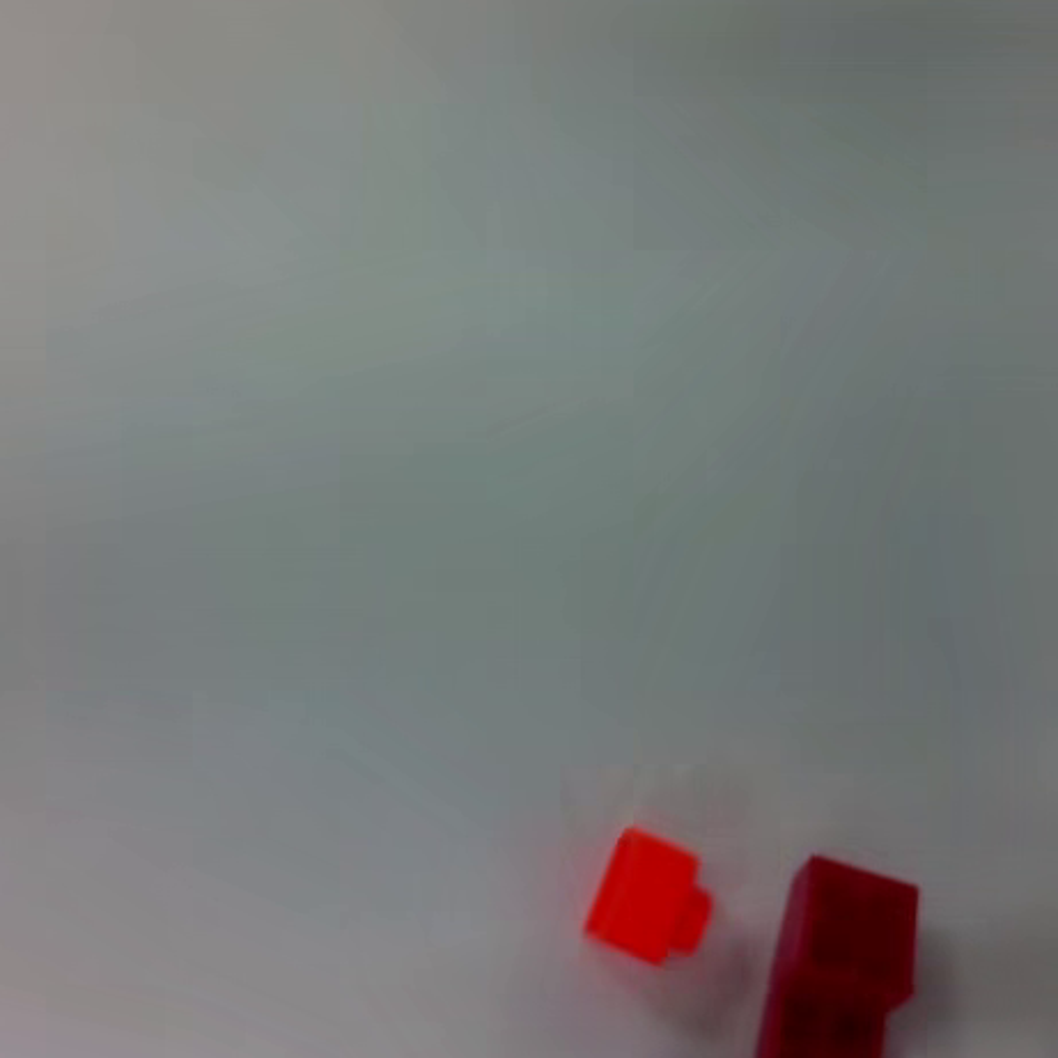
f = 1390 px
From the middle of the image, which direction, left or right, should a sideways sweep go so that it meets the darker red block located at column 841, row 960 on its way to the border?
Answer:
right
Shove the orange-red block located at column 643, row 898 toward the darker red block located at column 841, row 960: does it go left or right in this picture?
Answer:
right
